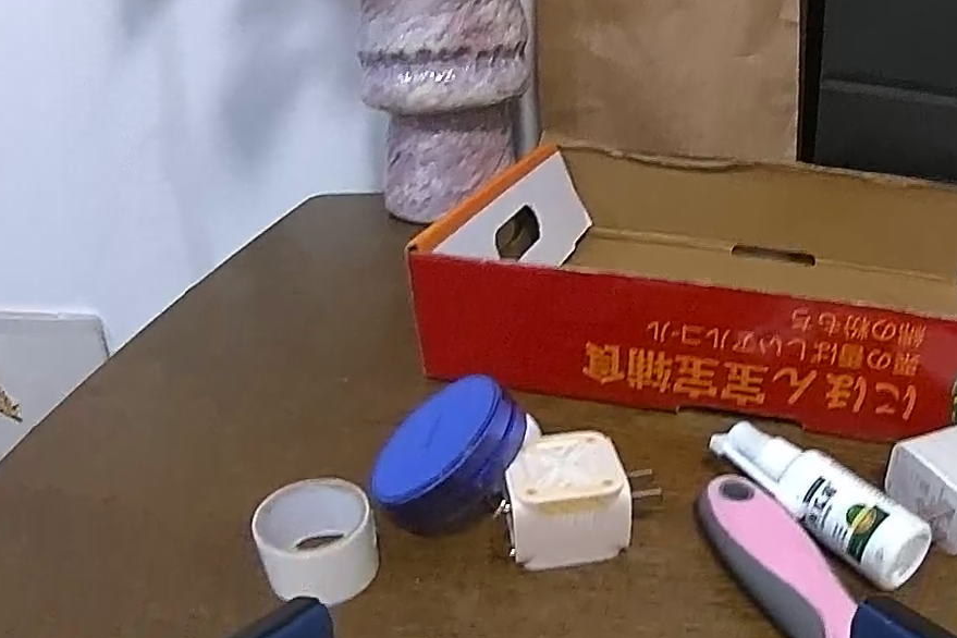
Moving the cream plug horizontally to reach the red cardboard box located at (749, 358): right or left? -> Right.
Estimate the width of the small white bottle: is it below 0.04m? -> Yes.
left or right: which way does the small white bottle go to reach the cream plug? -> Left.
Quick one: in the image, is the small white bottle right of the brown paper bag located at (670, 12) or left of it? -> Right.
To put the blue jar where the small white bottle is, should it go right or left in the photo? -> Right.
In the photo, does the blue jar lie right or left of the pink-handled pet comb? -> Left.
